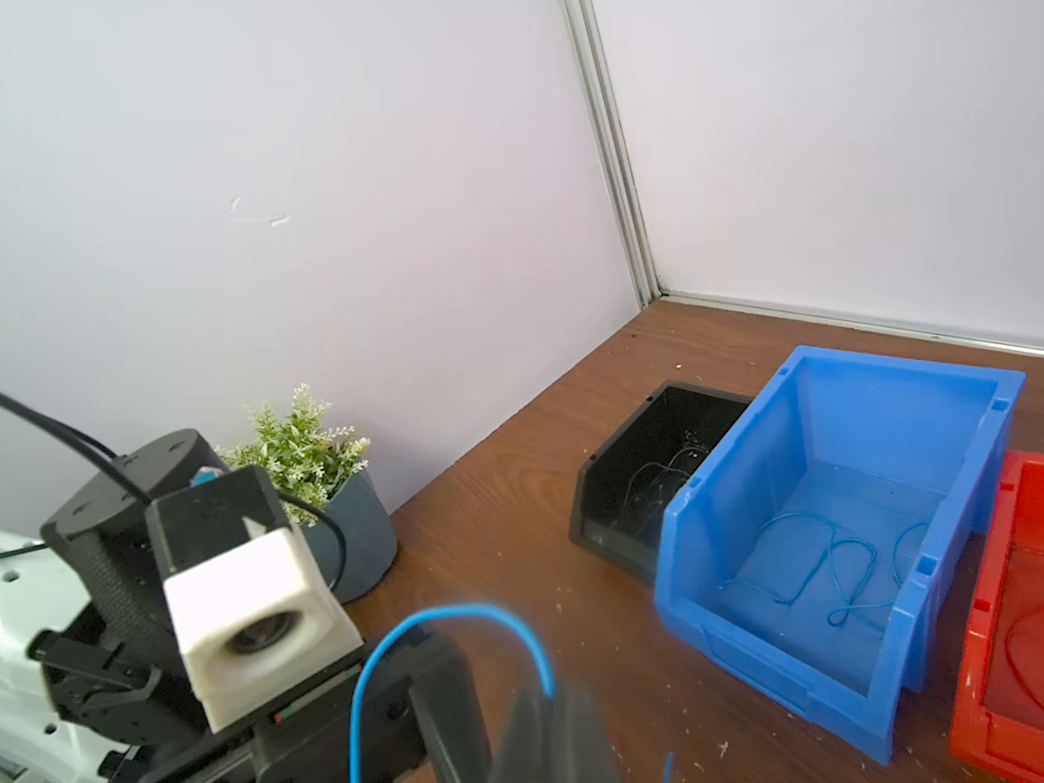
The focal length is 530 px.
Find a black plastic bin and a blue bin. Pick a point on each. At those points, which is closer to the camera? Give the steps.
Black plastic bin: at (639, 468), depth ≈ 55.7 cm
Blue bin: at (818, 525), depth ≈ 46.5 cm
Comparison: 46.5 < 55.7
Answer: blue bin
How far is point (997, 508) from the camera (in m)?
0.338
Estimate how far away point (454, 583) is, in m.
0.565
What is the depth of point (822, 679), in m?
0.313
